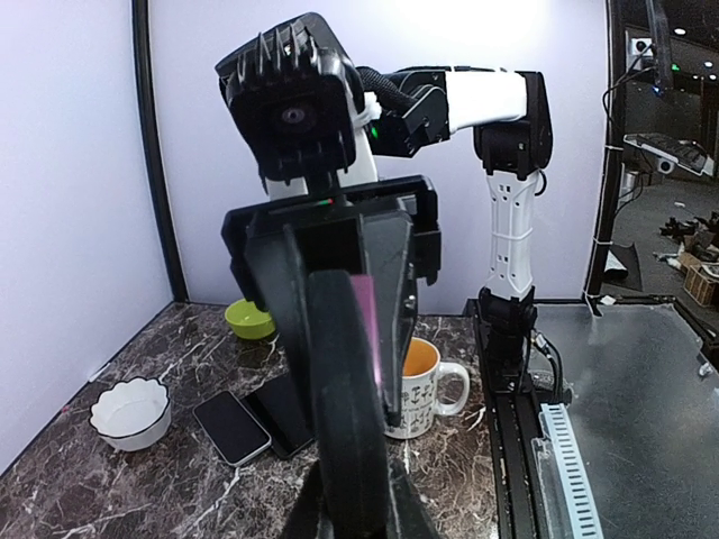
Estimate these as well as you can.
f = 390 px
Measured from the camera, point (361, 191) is 17.6 cm away.
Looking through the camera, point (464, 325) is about 74.9 cm away.
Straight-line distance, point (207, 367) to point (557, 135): 80.3 cm.
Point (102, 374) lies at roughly 62.6 cm from the camera.
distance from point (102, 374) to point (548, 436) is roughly 77.8 cm
